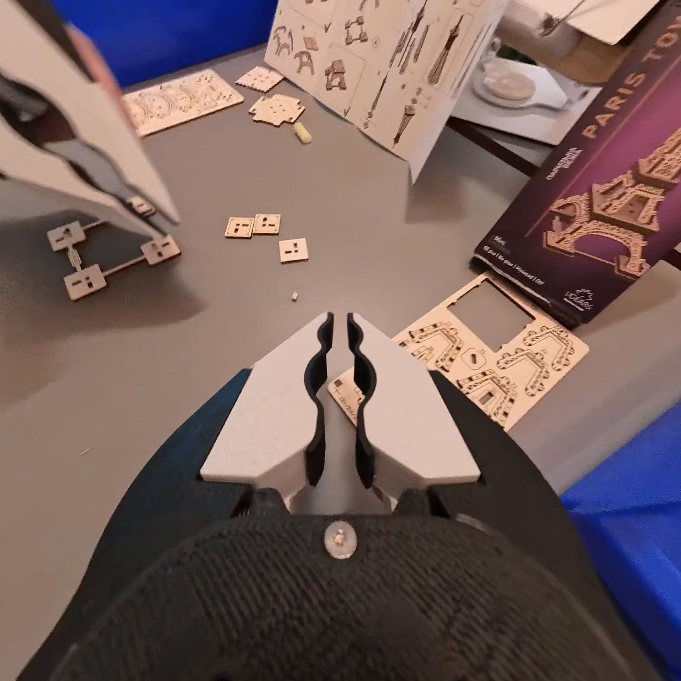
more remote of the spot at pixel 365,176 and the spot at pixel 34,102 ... the spot at pixel 365,176
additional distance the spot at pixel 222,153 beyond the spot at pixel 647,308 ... 7.9 cm
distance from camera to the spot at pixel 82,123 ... 13.7 cm
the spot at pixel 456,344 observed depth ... 20.3 cm
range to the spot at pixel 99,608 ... 4.5 cm
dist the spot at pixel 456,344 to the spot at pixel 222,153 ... 30.2 cm
